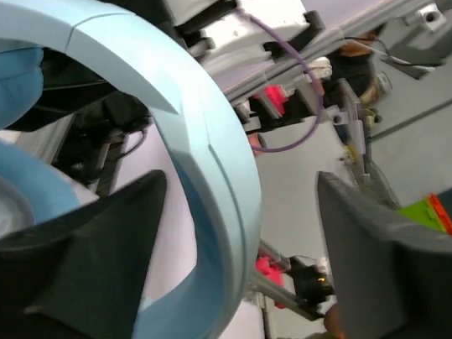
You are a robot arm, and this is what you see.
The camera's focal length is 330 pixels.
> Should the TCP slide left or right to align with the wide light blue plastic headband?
left
